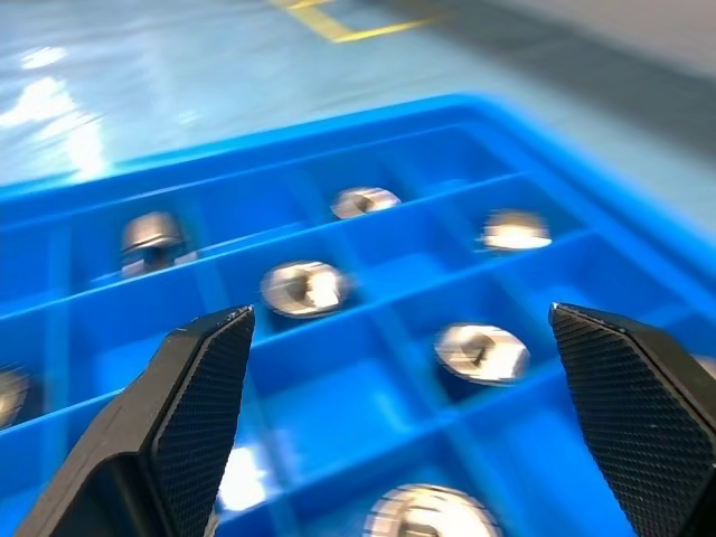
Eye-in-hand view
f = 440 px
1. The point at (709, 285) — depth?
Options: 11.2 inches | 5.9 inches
5.9 inches
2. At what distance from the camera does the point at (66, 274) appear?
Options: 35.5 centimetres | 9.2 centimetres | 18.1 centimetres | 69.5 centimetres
18.1 centimetres
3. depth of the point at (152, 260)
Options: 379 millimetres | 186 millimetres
186 millimetres
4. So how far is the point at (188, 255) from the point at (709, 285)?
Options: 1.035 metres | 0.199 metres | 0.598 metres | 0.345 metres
0.199 metres
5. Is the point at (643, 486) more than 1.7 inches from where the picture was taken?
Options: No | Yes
Yes
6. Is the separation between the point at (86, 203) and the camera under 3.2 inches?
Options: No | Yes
No
